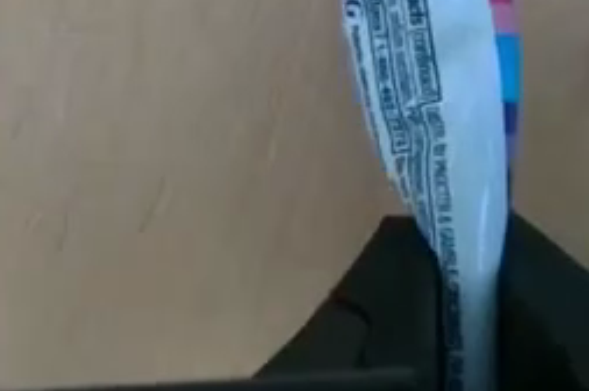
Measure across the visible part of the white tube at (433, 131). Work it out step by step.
Actual span ~ 1.7 cm
Edges: (373, 138), (512, 123)
Apparent span = sqrt((512 - 373)**2 + (138 - 123)**2) = 140 px
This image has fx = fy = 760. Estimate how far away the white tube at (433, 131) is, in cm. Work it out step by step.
Distance from the camera = focal length * actual span / apparent span = 760 * 1.7 / 140 = 9.2 cm
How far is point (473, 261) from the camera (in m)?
0.088
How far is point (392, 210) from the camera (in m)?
0.119
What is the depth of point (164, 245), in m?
0.115
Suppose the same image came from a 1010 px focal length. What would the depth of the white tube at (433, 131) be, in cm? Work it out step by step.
Distance from the camera = focal length * actual span / apparent span = 1010 * 1.7 / 140 = 12.3 cm
